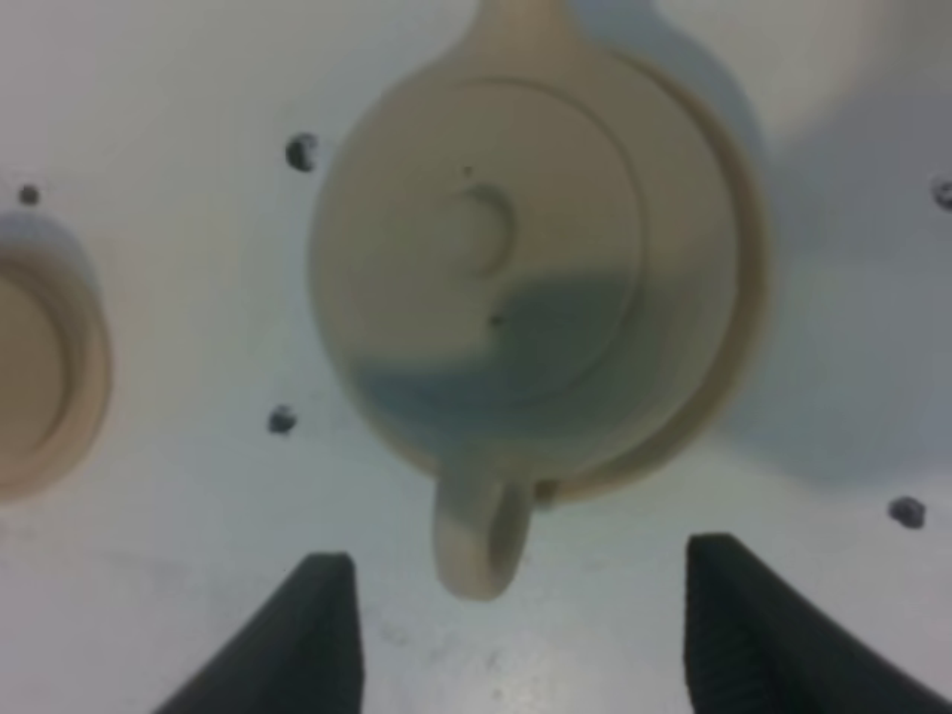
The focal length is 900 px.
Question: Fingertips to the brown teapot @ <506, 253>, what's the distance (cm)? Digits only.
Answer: 6.1

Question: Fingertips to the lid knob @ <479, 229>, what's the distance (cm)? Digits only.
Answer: 6.5

